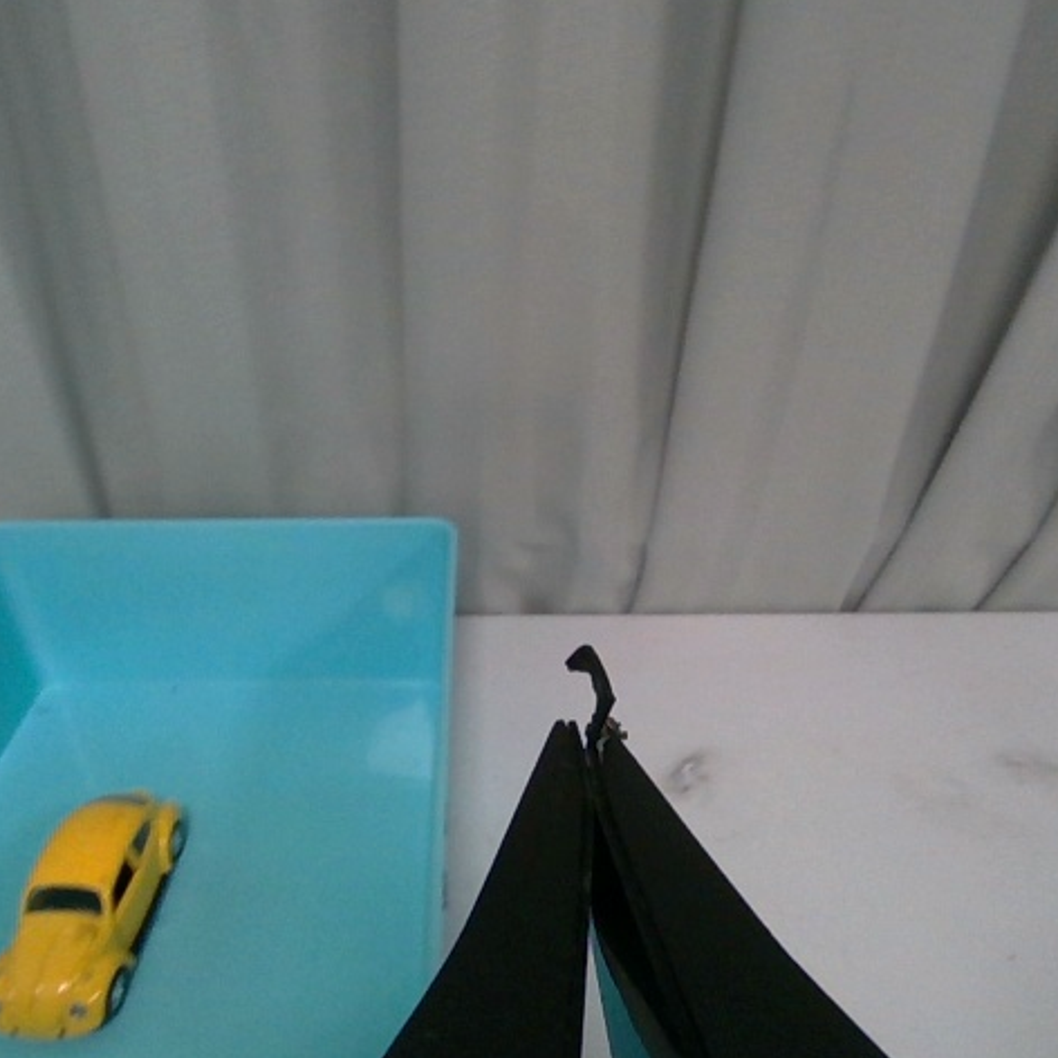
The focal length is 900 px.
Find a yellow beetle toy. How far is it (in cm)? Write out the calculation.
Position in the image: (84, 917)
Edges: (25, 890), (138, 941)
Size in the image = sqrt((138 - 25)^2 + (941 - 890)^2) = 124 px
Real size: about 4.6 cm
Distance from the camera = focal length * real size / size in the image = 900 * 4.6 / 124 = 33.4 cm
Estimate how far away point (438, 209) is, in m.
0.39
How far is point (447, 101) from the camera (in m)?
0.36
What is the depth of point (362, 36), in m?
0.36
